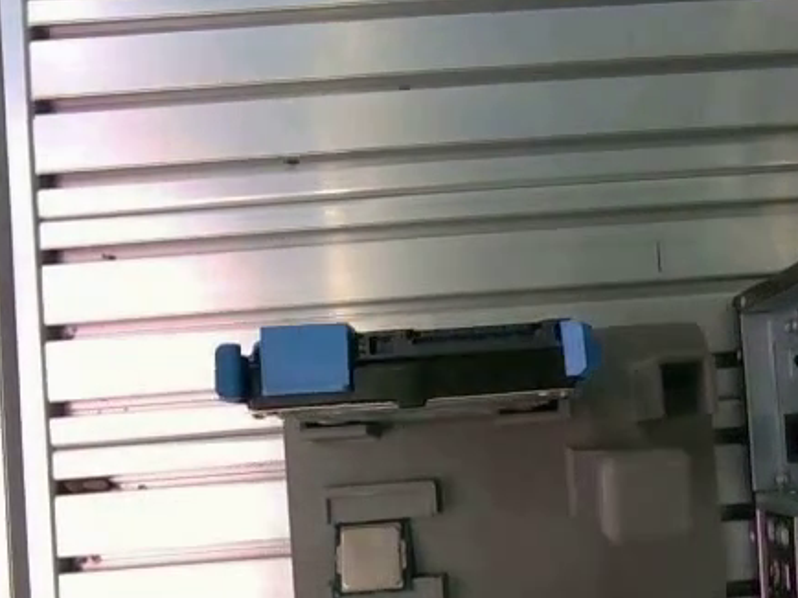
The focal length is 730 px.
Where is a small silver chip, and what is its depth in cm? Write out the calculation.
Pixel: (370, 551)
Edge pixels: (337, 557), (405, 557)
Apparent size = 405 − 337 = 68 px
Physical size ≈ 3.3 cm
Depth = focal length × physical size / apparent size = 730 × 3.3 / 68 = 35.4 cm
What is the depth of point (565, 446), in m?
0.372
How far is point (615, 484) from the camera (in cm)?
23.4
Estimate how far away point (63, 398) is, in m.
0.374
